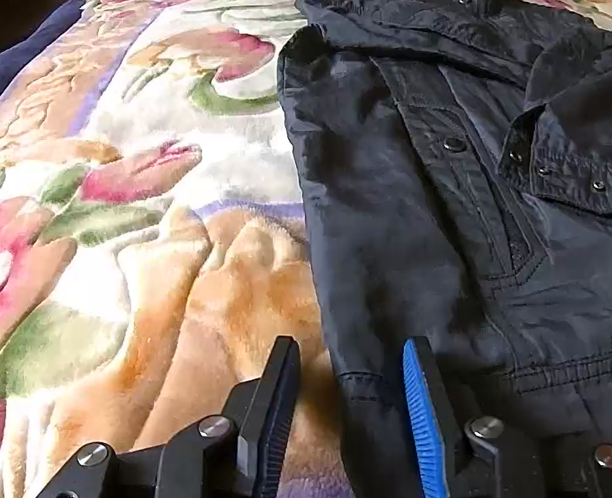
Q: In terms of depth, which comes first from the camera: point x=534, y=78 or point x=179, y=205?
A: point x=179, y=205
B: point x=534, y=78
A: A: point x=179, y=205
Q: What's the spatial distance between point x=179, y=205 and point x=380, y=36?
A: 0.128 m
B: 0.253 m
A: B: 0.253 m
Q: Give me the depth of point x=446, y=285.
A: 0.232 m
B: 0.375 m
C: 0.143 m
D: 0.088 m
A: C: 0.143 m
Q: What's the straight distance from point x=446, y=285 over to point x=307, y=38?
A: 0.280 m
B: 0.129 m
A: A: 0.280 m
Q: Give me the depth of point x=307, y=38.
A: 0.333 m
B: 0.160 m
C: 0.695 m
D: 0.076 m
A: A: 0.333 m
